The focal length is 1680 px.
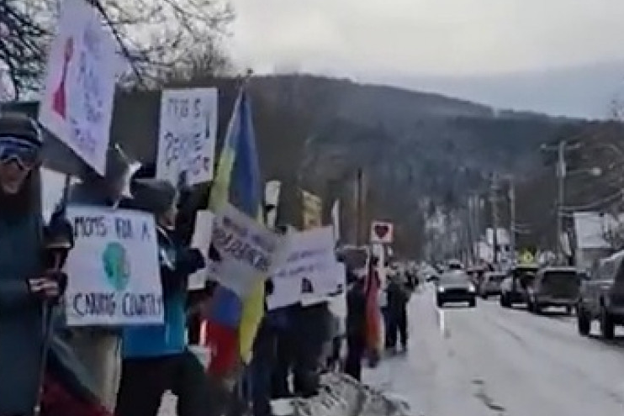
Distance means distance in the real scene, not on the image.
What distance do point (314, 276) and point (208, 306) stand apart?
15.1 feet

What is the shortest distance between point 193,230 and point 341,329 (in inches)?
480

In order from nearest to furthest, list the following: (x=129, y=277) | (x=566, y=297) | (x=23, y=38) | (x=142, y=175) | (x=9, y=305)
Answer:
(x=9, y=305) → (x=129, y=277) → (x=142, y=175) → (x=23, y=38) → (x=566, y=297)

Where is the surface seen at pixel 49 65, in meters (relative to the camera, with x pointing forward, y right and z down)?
(6.49, -1.02, -0.55)

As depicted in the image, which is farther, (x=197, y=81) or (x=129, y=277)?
(x=197, y=81)

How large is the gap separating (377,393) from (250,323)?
7.26m

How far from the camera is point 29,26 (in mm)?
18321

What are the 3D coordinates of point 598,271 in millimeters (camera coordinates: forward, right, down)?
(42414, 7155, 1573)

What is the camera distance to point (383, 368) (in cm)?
2636

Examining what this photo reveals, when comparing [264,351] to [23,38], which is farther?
[23,38]

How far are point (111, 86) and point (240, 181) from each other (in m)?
5.99

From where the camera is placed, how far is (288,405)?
52.1 ft

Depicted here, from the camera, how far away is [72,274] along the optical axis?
23.2 ft

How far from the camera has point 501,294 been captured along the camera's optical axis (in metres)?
79.6

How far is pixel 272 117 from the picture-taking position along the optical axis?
2333 inches

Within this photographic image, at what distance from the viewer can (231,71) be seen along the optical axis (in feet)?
125

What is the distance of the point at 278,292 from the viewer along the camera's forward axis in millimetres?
15590

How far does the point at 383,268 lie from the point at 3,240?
2696cm

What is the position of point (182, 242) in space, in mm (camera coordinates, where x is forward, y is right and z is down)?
(9407, -726, 193)

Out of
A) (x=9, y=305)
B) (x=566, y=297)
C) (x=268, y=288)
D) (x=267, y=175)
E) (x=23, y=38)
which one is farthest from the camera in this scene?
(x=566, y=297)

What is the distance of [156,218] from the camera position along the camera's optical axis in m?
8.38

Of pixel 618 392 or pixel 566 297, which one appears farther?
pixel 566 297

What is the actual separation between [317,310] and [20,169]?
12005 millimetres
